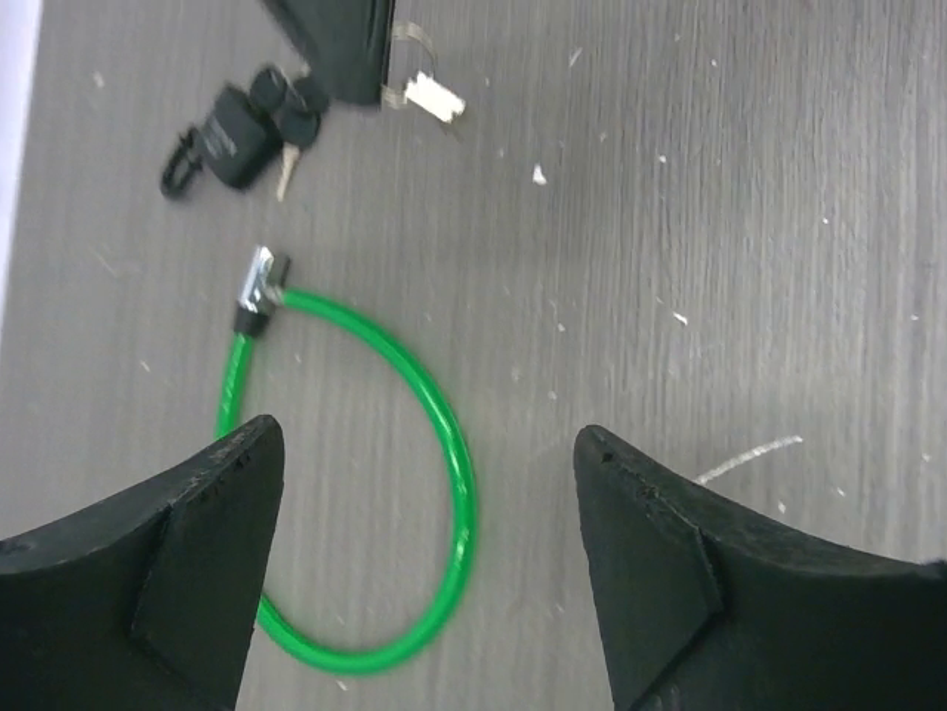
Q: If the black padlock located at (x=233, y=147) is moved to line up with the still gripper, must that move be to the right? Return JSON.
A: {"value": true}
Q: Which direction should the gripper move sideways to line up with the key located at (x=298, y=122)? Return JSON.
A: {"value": "left"}
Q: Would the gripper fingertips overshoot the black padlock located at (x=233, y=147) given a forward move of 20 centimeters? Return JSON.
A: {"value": false}
